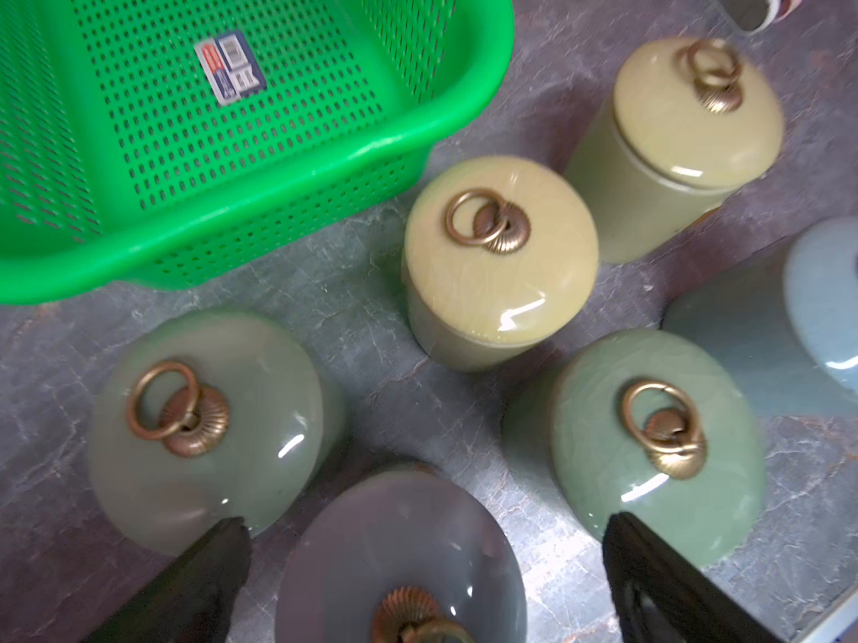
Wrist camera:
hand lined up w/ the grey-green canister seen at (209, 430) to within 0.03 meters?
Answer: No.
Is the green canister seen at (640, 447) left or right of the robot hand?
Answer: Right.
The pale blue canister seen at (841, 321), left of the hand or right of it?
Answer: Right.
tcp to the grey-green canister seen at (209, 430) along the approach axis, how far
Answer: 2.9 centimeters.
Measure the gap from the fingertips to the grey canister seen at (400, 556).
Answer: 1.3 centimeters.
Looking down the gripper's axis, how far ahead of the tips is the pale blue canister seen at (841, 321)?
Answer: 6.8 centimeters.
